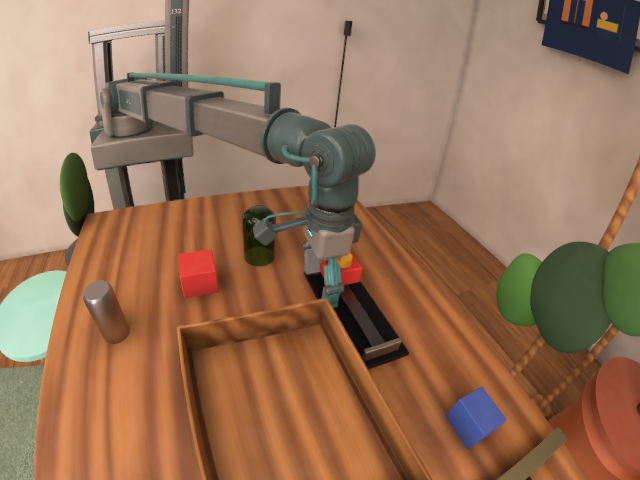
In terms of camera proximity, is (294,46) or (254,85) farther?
(294,46)

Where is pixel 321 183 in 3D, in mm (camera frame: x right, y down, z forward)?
(2, -68, 391)

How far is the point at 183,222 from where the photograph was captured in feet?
2.250

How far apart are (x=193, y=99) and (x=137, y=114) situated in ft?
1.046

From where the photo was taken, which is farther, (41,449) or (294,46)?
(294,46)

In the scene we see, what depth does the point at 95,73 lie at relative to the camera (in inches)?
34.22

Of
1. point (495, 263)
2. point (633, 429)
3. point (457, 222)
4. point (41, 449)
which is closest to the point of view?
point (41, 449)

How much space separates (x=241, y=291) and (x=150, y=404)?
24.5 cm

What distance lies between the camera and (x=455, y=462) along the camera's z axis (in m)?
0.320

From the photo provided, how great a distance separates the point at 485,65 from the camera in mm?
1817

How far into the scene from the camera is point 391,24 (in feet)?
5.427

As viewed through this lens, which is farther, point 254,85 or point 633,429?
point 633,429

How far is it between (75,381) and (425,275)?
0.634 metres

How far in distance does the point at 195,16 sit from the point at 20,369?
6.139 ft

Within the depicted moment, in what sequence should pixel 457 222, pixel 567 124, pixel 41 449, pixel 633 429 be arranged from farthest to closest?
pixel 457 222 > pixel 567 124 > pixel 633 429 > pixel 41 449

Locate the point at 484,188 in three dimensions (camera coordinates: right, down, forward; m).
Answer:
(1.156, -0.362, 2.083)

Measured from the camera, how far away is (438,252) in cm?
204.8

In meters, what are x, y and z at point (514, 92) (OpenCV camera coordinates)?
(1.228, -0.932, 1.667)

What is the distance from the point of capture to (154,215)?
2.288 feet

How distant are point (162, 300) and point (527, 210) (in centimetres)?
203.7

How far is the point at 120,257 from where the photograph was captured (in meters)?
0.567

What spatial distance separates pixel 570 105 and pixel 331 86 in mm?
1403

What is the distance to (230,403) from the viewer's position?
368mm
